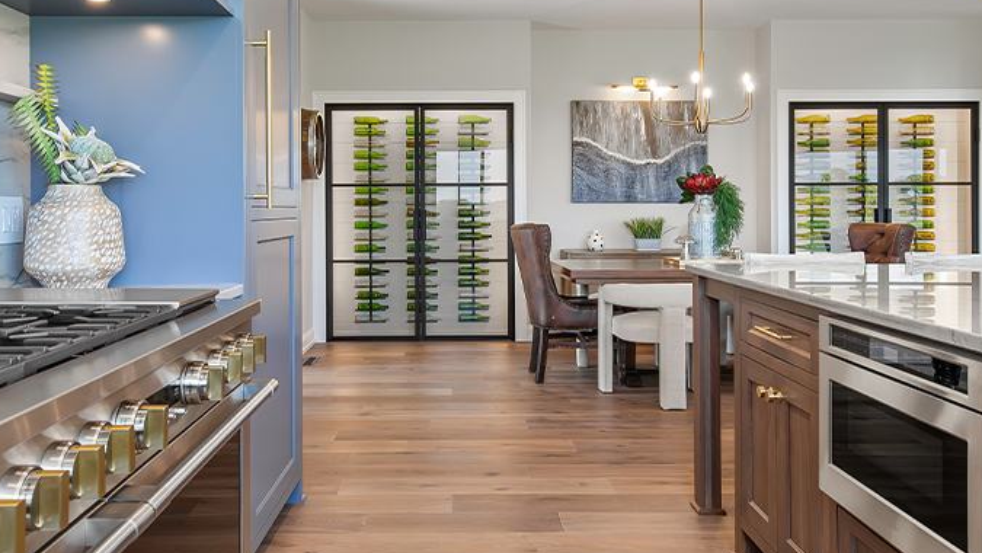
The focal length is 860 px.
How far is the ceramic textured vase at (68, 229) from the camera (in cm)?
209.2
